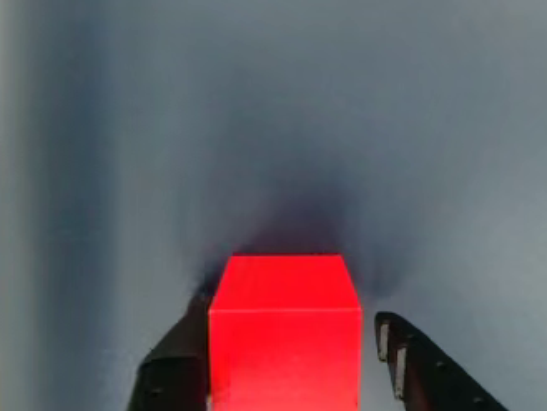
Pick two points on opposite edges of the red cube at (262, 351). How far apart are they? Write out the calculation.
True span ≈ 3.5 cm
Opposite edges: (208, 351), (361, 351)
Span in the image = 361 − 208 = 153 px
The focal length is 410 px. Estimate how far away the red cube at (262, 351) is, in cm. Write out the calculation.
Distance = focal length × true span / span in the image = 410 × 3.5 / 153 = 9.4 cm
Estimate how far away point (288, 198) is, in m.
0.132
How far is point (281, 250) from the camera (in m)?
0.133
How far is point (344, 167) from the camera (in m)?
0.131
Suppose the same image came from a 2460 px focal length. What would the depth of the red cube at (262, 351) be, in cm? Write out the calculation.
Distance = focal length × true span / span in the image = 2460 × 3.5 / 153 = 56.3 cm
